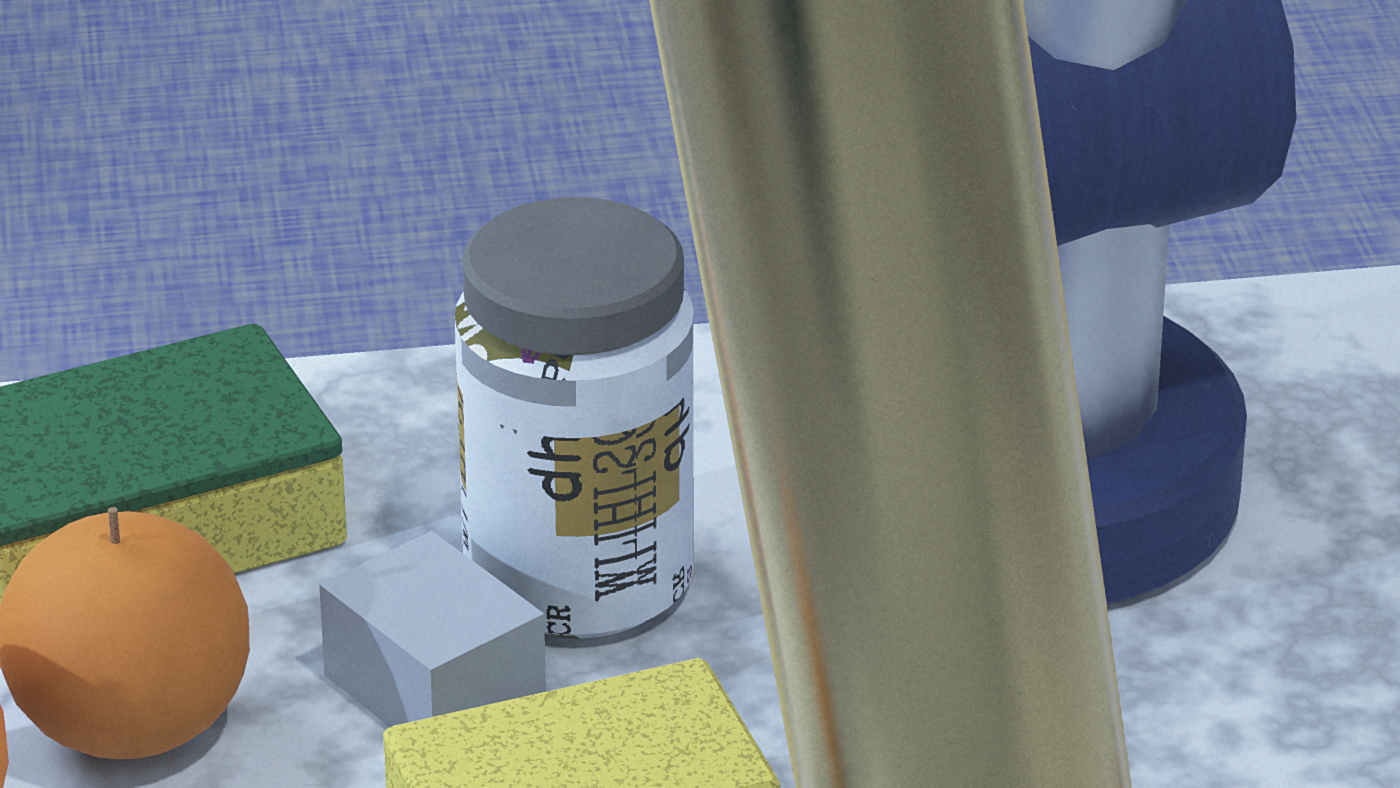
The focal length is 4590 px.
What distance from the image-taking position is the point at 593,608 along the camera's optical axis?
1.264 metres

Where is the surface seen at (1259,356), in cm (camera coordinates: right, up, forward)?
(17.0, 1.1, 139.4)

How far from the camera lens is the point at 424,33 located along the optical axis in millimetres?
2900

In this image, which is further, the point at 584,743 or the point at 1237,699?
the point at 1237,699

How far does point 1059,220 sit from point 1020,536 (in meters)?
0.453

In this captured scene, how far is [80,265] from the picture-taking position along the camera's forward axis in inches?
105.31

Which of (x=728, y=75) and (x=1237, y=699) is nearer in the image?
(x=728, y=75)

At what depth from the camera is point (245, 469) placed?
128.2cm

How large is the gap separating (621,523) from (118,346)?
1390mm

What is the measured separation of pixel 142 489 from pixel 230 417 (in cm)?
4.1

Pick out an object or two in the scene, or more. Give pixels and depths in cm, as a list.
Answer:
- block [429, 634]: 122.7 cm

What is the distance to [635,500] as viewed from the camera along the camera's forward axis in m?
1.249

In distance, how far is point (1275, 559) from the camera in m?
1.308

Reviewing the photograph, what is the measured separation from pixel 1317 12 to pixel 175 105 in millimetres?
726

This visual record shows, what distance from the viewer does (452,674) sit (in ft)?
4.005

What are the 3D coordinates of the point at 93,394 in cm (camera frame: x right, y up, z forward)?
(-17.3, 0.0, 131.1)

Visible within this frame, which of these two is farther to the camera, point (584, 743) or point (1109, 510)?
point (1109, 510)

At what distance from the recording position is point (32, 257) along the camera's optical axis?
2.682 m
